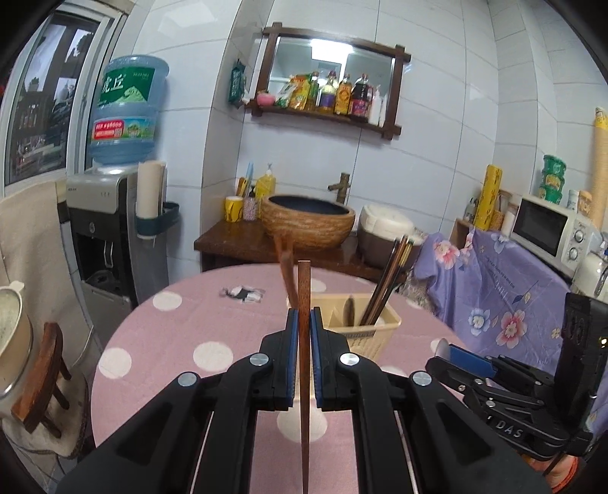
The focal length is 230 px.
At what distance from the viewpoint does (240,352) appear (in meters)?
0.38

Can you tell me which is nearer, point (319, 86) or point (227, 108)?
point (227, 108)

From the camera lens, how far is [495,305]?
2.465ft

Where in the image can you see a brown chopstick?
(304, 296)

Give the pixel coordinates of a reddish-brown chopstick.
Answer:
(304, 341)

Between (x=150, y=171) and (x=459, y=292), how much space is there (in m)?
1.15

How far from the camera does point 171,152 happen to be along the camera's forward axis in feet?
2.34

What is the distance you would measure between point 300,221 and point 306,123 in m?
0.60

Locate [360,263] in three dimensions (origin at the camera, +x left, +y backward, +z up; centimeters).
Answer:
(-20.4, -82.8, -2.9)

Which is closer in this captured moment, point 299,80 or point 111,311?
point 111,311

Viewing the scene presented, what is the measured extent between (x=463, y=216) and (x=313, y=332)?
1.49m

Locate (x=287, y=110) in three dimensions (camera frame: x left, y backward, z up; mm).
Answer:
(76, -926, 672)

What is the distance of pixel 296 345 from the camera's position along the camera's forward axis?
0.298 feet

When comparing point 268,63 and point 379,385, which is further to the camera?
point 268,63

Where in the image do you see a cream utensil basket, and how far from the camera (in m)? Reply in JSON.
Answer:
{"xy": [374, 334], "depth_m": 0.271}

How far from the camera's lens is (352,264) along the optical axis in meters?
0.81

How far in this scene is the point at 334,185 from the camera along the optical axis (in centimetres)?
102.8

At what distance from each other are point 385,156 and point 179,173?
3.186ft

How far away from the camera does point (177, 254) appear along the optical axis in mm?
876

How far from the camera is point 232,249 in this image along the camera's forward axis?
78.7cm
